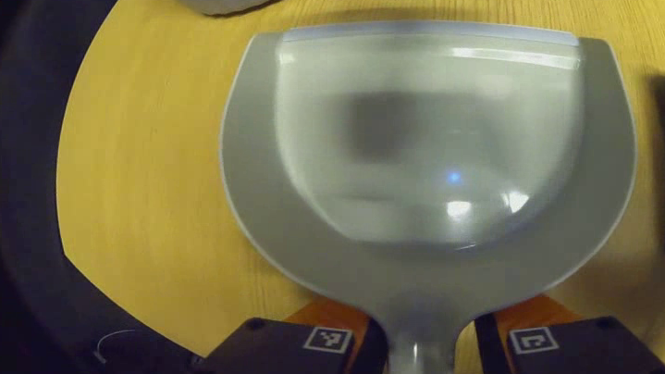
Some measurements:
(1) In this picture, how far from the camera is the grey dustpan near (431, 129), in centimeters?
Solution: Close to 13.4 cm.
(2) What distance is point (350, 47) from the camera at, in centimeters?
Solution: Its depth is about 13.9 cm.
(3) Measure point (350, 47) to the grey dustpan near (431, 129), straight line. Measure in centimeters.
Solution: ~6.5 cm
(4) Distance of point (273, 221) from the lens, in centimeters?
Solution: Its depth is about 13.5 cm.
(5) What distance separates point (449, 268) from the camera, in centimeters?
Solution: I'd estimate 11.6 cm.
(6) whether point (219, 65) is farther from the viewer than point (245, 58)
Yes or no?
Solution: yes
(7) Would you say point (379, 116) sits under 11 cm away from the camera? Yes or no?
Solution: no
